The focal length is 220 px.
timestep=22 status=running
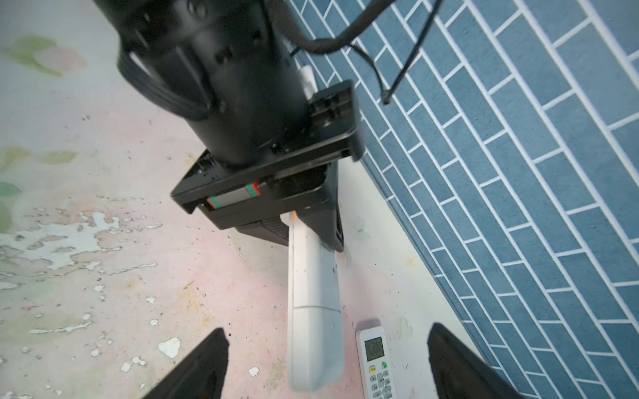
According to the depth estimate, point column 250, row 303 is 31 cm from the camera.
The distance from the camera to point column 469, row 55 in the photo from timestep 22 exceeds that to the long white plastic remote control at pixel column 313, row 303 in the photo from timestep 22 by 24 cm.
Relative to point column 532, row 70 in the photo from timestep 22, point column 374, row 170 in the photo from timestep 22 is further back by 25 cm.
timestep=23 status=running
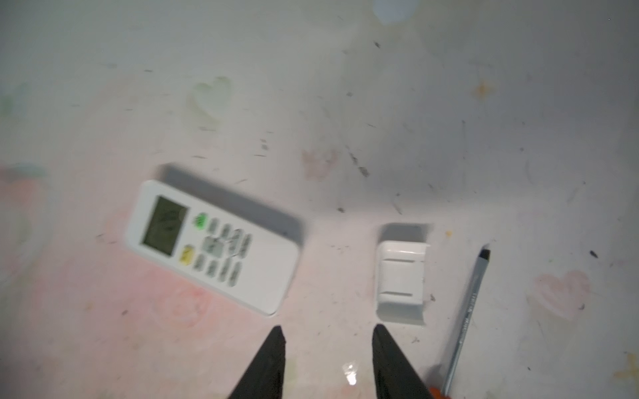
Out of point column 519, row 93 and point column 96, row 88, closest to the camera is point column 519, row 93.
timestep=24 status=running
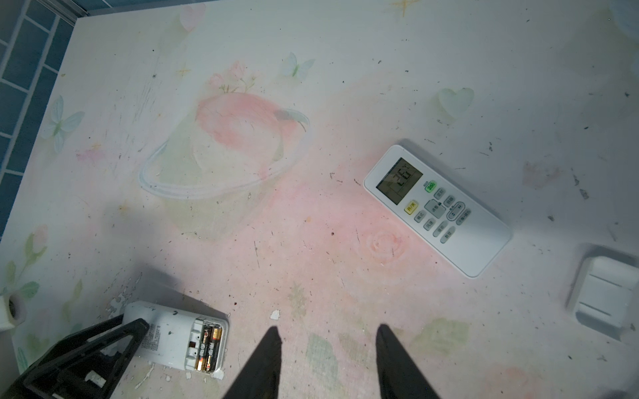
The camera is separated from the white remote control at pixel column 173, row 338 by 26 cm.
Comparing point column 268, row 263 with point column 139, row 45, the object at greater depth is point column 139, row 45.
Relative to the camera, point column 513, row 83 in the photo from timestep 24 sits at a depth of 23 cm.
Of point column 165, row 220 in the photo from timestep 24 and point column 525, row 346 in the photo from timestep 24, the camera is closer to point column 525, row 346 in the photo from timestep 24.
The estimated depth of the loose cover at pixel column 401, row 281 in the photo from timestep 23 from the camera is 17 cm.
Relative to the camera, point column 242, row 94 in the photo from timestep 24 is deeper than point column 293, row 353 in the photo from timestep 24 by 8 cm.
